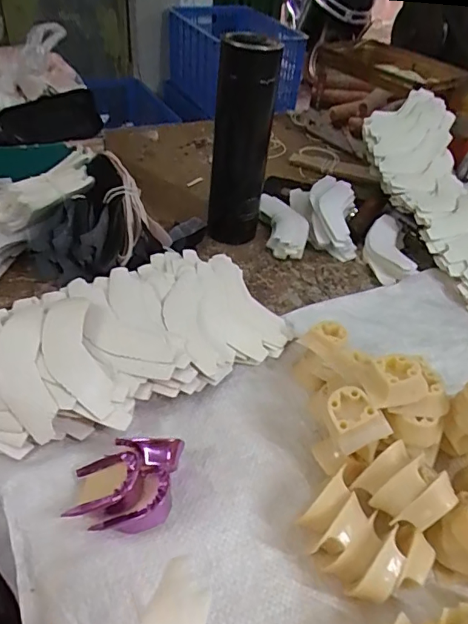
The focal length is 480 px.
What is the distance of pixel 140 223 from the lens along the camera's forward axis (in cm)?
53.5

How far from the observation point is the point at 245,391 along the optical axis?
41.6 centimetres

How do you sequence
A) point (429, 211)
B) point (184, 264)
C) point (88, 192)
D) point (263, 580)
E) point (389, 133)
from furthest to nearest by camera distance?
1. point (389, 133)
2. point (429, 211)
3. point (88, 192)
4. point (184, 264)
5. point (263, 580)

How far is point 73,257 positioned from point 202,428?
0.23 metres

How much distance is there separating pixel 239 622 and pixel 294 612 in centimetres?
3.5

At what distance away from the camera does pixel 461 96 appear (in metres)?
0.73

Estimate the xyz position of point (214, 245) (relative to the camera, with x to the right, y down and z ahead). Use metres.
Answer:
(-0.024, -0.084, 0.609)

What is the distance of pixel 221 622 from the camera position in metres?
0.29

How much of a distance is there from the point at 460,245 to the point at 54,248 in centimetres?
46.2

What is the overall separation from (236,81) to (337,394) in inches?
14.44

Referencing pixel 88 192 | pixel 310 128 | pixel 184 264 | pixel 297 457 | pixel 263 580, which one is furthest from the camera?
pixel 310 128

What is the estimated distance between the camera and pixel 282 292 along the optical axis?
54.6cm

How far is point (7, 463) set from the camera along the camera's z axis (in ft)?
1.13

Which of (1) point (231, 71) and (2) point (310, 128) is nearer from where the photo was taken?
(1) point (231, 71)

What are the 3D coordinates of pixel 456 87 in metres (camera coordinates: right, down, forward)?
(0.345, -0.349, 0.743)

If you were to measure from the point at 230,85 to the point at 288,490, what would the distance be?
42.0 centimetres

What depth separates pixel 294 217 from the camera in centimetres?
63.8

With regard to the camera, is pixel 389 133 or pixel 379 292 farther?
pixel 389 133

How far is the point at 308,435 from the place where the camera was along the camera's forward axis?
392mm

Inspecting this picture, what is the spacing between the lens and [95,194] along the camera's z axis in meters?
0.54

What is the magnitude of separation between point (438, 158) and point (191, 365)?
1.688 ft

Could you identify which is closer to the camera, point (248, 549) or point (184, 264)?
point (248, 549)

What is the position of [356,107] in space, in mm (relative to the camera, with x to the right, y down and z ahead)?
(212, -353, 825)
